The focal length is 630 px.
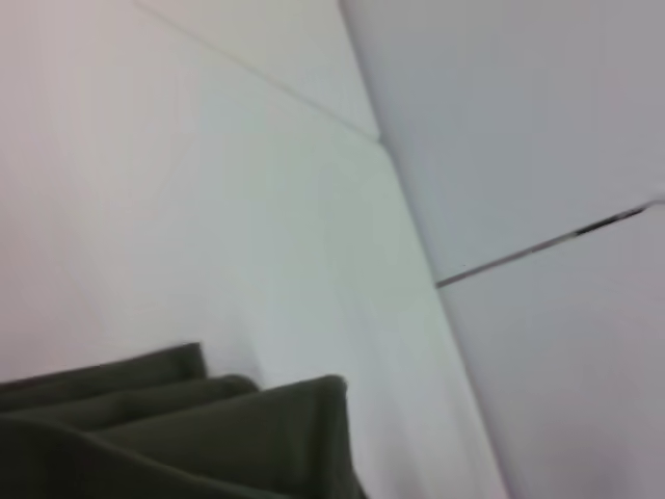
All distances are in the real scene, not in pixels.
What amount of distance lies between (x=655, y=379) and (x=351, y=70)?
1.444ft

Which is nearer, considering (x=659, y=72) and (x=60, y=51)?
(x=60, y=51)

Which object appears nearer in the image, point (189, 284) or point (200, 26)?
point (189, 284)

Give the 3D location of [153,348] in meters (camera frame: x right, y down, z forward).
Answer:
(-0.076, 0.042, 0.280)

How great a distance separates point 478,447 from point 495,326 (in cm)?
12.4

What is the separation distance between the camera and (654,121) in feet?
1.97

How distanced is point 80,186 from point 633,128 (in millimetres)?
526

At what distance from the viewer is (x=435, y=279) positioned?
69.0 cm

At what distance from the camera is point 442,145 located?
2.269ft

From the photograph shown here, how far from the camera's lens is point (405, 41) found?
2.332ft

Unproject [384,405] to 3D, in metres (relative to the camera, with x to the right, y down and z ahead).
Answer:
(0.044, 0.113, 0.467)

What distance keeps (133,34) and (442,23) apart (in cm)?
42.8

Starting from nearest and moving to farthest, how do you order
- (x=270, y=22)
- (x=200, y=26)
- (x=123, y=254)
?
(x=123, y=254), (x=200, y=26), (x=270, y=22)

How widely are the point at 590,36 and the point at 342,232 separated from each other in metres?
0.33

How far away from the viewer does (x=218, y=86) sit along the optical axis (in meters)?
0.42

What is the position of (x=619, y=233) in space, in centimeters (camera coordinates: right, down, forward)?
(28.3, -1.9, 61.4)

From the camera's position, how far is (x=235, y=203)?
1.263ft

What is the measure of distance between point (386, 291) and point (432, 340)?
0.10m

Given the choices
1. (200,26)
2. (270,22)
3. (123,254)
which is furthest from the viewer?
(270,22)

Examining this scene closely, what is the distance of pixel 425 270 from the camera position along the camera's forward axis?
675mm

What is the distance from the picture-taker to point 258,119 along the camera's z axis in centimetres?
45.7

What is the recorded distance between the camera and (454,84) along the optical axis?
0.69 meters

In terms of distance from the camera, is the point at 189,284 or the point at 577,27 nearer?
the point at 189,284
